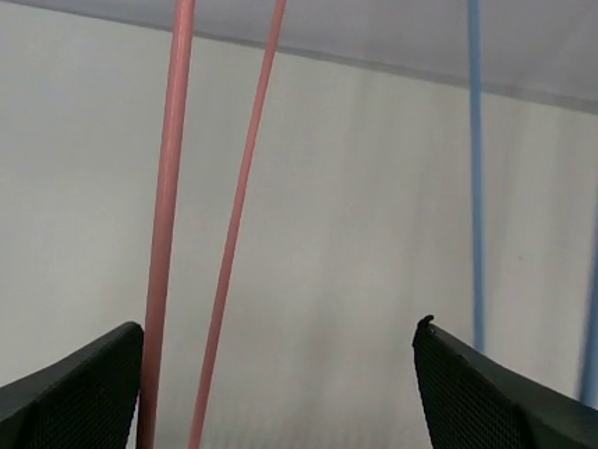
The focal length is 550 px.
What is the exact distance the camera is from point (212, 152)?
0.565m

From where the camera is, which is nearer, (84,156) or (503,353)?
(503,353)

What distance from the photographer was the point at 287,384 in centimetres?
46.7

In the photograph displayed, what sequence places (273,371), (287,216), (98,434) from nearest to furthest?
1. (98,434)
2. (273,371)
3. (287,216)

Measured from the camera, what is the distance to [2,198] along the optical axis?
555mm

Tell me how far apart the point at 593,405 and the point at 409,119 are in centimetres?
31.6

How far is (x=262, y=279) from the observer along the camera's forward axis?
0.507 meters

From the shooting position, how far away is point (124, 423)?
0.416 ft

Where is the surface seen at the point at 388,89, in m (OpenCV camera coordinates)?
(0.094, -0.141, 0.588)

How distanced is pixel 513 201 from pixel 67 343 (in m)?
0.441

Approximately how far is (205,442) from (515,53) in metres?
0.461

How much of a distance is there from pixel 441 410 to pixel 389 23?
490mm

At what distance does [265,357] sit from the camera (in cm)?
47.7

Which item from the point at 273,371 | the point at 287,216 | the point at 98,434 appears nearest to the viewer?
the point at 98,434

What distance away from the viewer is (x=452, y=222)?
0.524 m

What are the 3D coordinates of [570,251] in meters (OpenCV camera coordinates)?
(0.251, 0.026, 0.507)

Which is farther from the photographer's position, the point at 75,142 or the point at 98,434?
the point at 75,142

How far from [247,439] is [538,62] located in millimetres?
446

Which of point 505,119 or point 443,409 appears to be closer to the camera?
point 443,409

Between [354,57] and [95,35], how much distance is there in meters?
0.299

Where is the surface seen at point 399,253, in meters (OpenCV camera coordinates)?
(0.094, 0.027, 0.513)

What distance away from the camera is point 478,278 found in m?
0.497

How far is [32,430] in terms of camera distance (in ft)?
0.267
